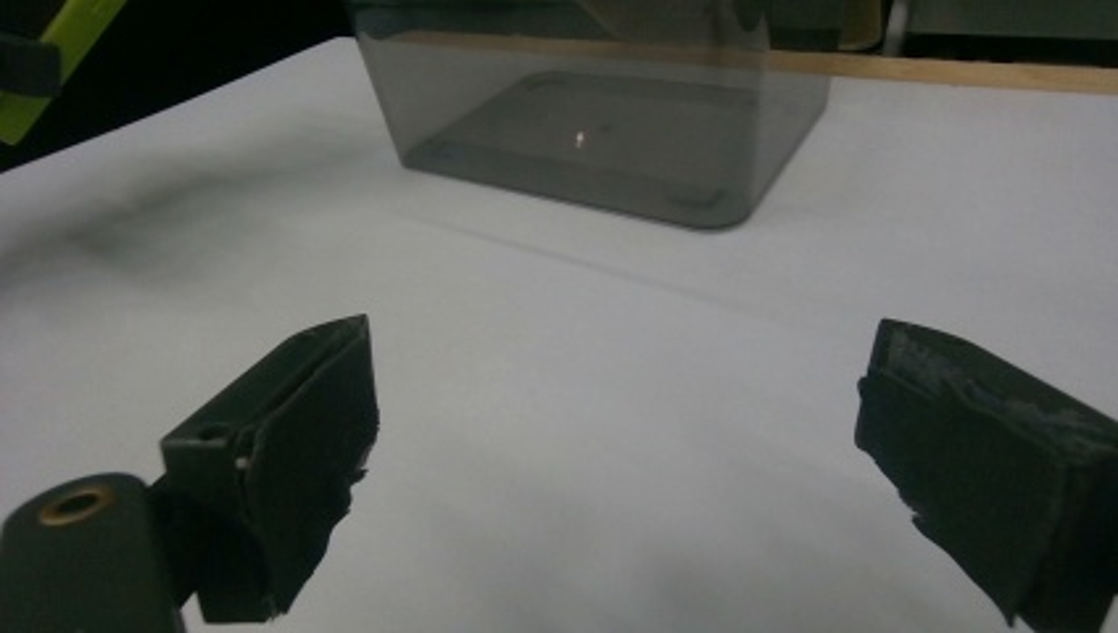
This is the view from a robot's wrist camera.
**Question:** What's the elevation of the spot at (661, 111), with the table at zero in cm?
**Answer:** 5.6

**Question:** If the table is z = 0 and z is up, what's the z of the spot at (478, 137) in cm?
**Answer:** 3.1

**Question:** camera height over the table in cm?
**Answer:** 15.3

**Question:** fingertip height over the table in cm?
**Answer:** 7.2

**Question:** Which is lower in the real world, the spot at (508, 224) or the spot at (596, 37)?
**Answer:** spot at (508, 224)

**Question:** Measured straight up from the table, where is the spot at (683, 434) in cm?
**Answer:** 0.0

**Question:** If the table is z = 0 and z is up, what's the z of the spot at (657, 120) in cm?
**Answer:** 5.2

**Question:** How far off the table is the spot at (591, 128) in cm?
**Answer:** 4.4

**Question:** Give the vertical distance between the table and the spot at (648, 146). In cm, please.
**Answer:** 4.0

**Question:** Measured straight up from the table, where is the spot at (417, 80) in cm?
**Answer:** 5.8

